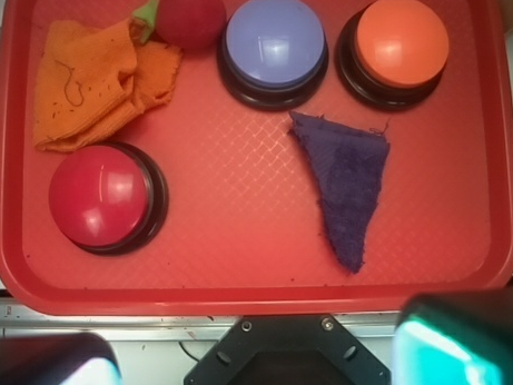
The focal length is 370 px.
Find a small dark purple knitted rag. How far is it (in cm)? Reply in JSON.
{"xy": [345, 180], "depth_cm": 29.6}
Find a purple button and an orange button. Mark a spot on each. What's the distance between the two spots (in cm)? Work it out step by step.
Purple button: at (275, 47), depth ≈ 28.3 cm
Orange button: at (401, 49), depth ≈ 27.9 cm
Offset in the image plane ≈ 9.8 cm
Depth offset = 28.3 - 27.9 = 0.4 cm
Total distance = √(offset in the image plane² + depth offset²) = √(9.8² + 0.4²) = 9.8 cm
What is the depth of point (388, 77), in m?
0.28
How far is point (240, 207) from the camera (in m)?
0.31
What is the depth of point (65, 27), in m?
0.30
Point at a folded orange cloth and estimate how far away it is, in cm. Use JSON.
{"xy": [95, 82], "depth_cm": 28.9}
